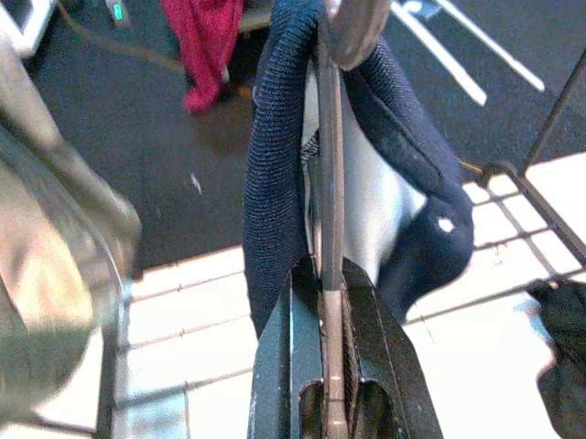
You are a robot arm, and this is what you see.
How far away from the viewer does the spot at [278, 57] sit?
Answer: About 8.5 cm from the camera.
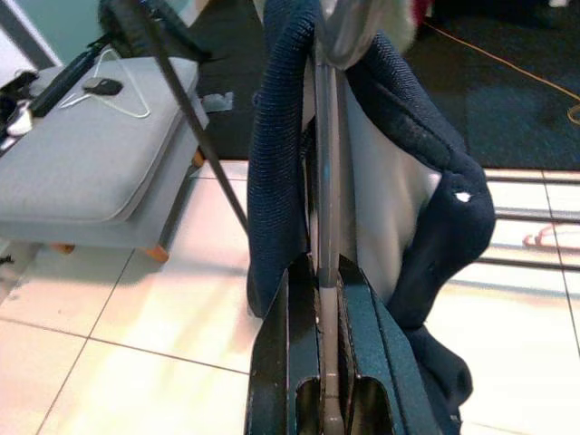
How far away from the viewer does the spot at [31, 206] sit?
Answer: About 82.1 cm from the camera.
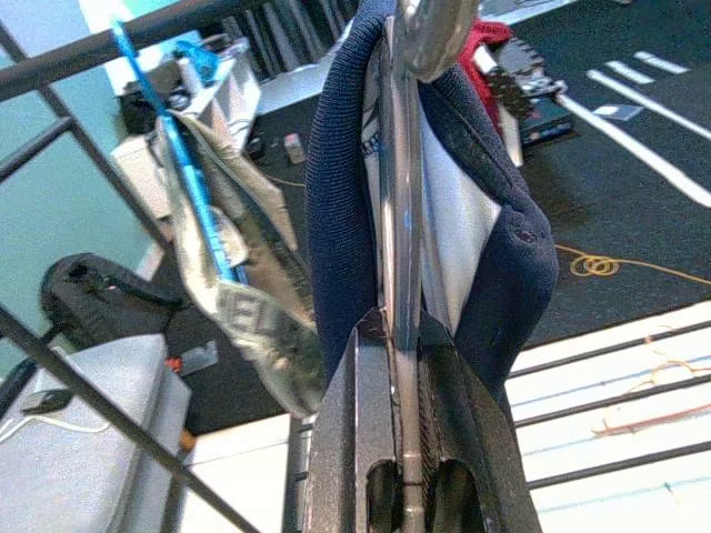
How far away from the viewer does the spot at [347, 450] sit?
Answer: About 6.8 cm from the camera.
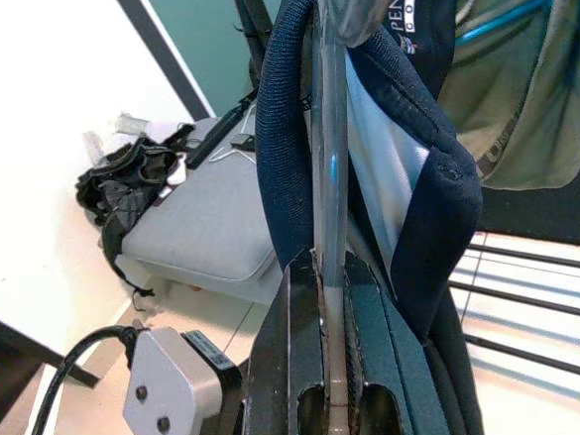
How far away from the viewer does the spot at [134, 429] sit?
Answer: About 16.1 cm from the camera.
